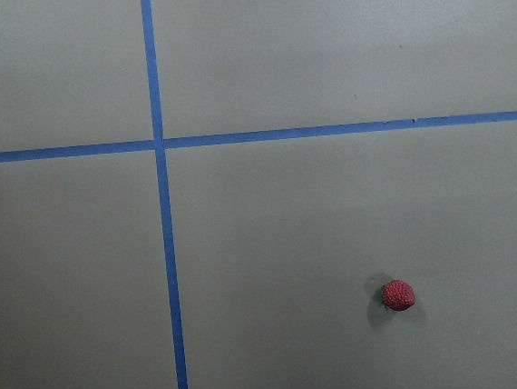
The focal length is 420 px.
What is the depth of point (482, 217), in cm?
44.9
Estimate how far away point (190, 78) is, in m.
0.428
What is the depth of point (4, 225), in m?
0.417
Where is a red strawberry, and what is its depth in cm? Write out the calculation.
Pixel: (397, 293)
Endpoints: (398, 280), (398, 310)
Span in pixels = 310 - 280 = 30 px
True span ~ 2.9 cm
Distance from the camera = focal length * true span / span in pixels = 420 * 2.9 / 30 = 40.6 cm
